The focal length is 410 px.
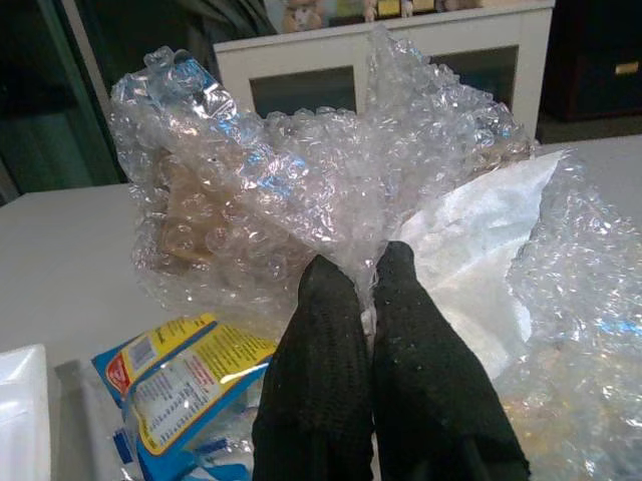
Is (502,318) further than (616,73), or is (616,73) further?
(616,73)

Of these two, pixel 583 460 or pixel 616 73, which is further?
pixel 616 73

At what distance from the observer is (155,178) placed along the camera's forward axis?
0.105 metres

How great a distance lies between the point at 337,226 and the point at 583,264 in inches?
3.03

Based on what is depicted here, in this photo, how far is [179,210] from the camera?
0.106 meters

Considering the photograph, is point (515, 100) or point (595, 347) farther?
point (515, 100)

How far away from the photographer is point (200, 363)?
0.223 meters

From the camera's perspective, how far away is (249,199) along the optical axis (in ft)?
0.315

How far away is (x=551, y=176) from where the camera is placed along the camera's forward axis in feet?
0.399

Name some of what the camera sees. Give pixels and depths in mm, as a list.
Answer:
- blue-yellow snack bag [171,386]: 216 mm

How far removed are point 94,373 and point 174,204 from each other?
237mm

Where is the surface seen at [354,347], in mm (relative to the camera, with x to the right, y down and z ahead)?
(5, 17, 65)

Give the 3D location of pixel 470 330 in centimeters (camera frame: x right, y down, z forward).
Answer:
(3.8, 2.3, 10.3)

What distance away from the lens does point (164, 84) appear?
98mm

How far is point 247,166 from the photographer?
9.7 centimetres

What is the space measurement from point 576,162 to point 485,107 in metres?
0.035

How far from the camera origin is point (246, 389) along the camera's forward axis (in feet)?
0.719

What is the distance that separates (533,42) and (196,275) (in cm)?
103.1
